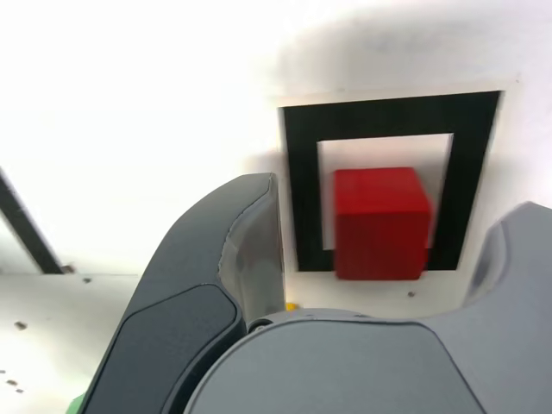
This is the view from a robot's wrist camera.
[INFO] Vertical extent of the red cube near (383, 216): 0.039 m
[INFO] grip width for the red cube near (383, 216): 0.039 m
